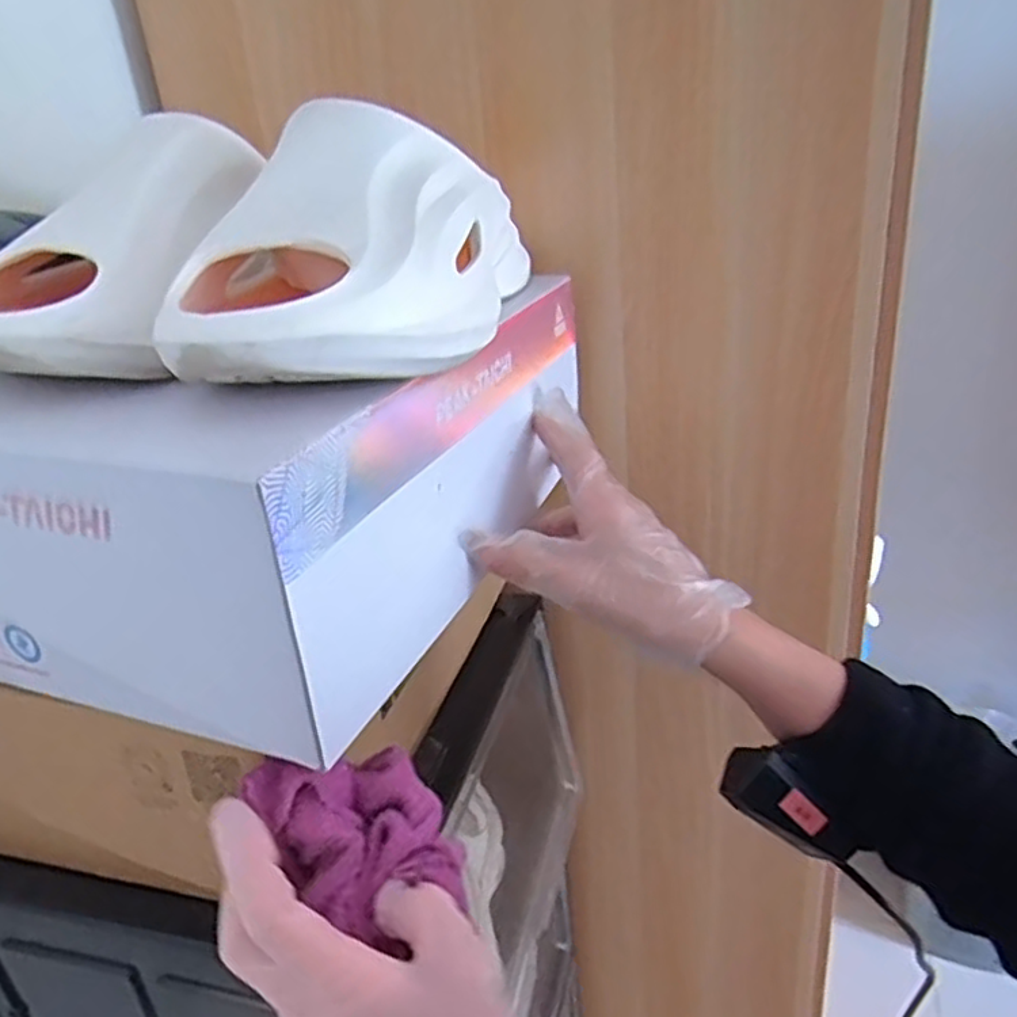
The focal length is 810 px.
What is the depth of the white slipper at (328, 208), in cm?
40.5
